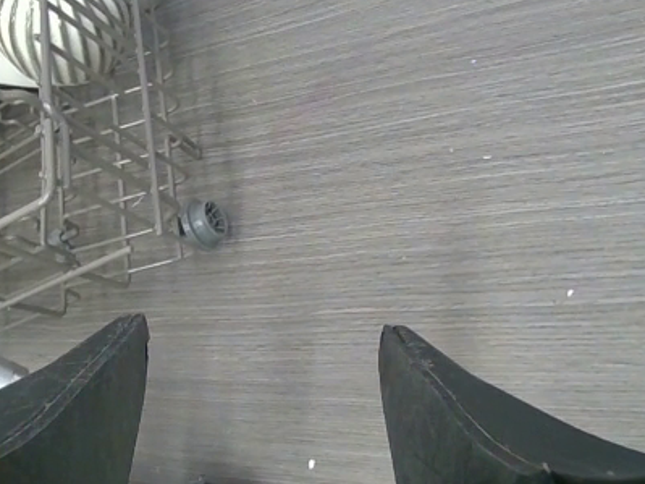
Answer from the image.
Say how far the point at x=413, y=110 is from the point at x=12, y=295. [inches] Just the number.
14.1

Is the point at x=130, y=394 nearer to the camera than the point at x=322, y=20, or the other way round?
point at x=130, y=394

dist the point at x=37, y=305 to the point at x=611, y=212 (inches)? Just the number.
16.5

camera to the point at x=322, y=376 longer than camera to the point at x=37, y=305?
no

